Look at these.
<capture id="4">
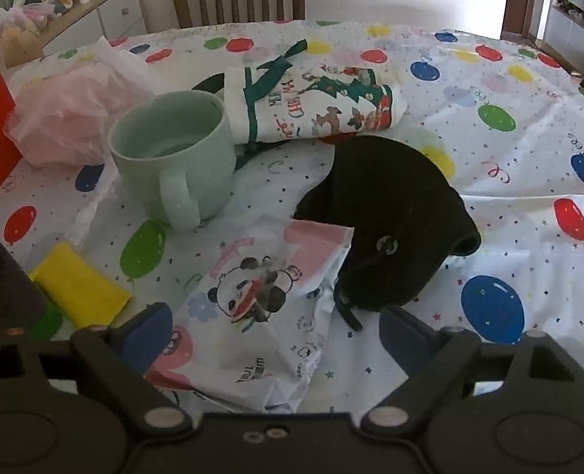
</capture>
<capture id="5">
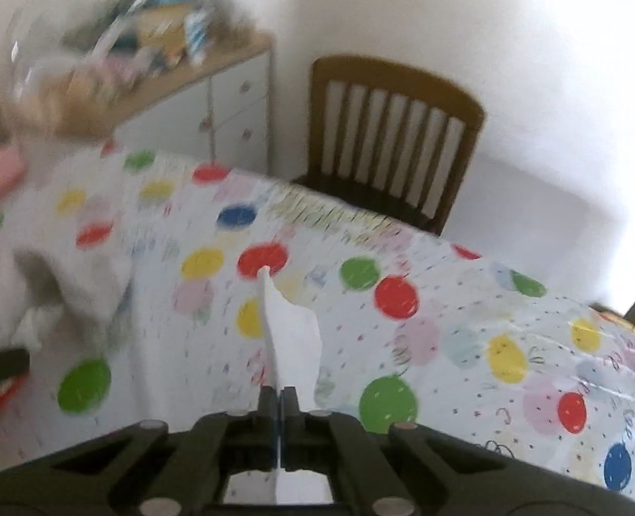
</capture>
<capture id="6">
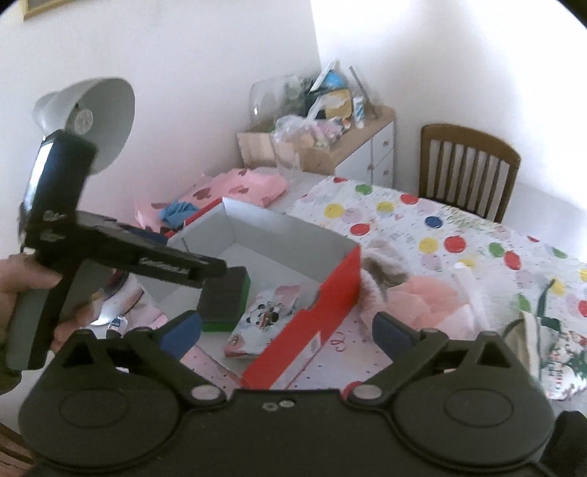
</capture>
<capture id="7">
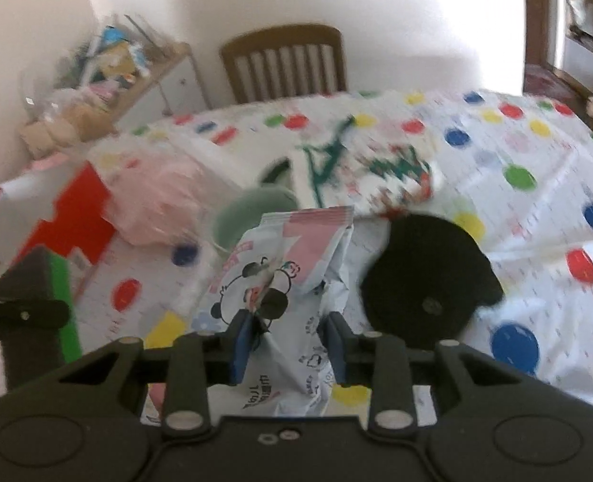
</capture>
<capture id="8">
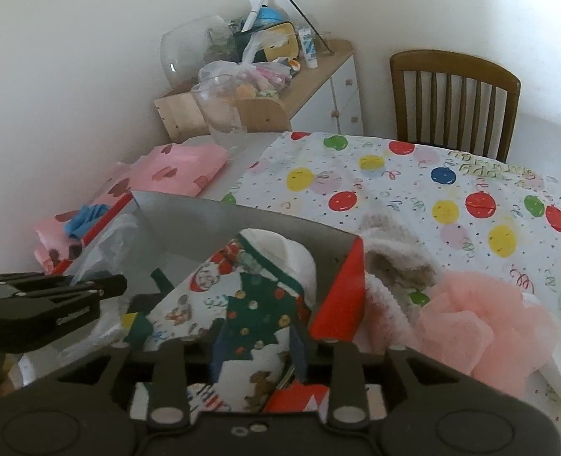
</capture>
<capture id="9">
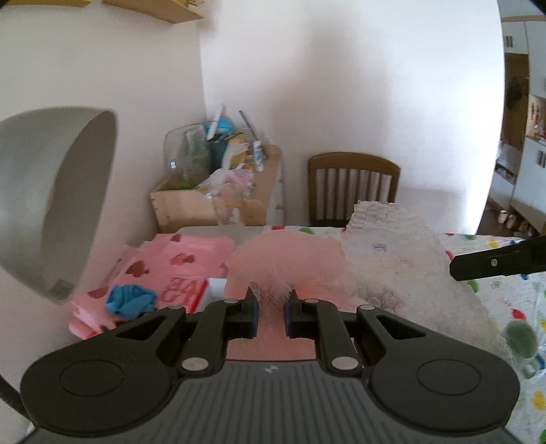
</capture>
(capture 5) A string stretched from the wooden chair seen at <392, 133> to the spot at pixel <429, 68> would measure 20.0 cm.
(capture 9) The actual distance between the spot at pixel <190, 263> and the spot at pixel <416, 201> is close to 120.7 cm.
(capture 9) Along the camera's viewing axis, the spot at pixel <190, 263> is 52.6 cm out.
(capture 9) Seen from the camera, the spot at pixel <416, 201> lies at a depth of 122.7 cm.
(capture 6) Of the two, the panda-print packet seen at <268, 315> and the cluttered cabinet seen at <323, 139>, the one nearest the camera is the panda-print packet.
